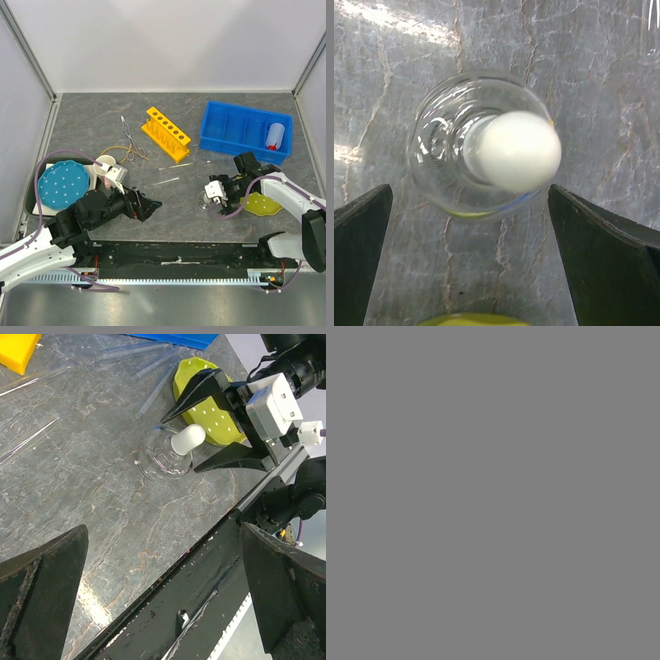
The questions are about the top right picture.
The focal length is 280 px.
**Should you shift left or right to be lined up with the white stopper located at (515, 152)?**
right

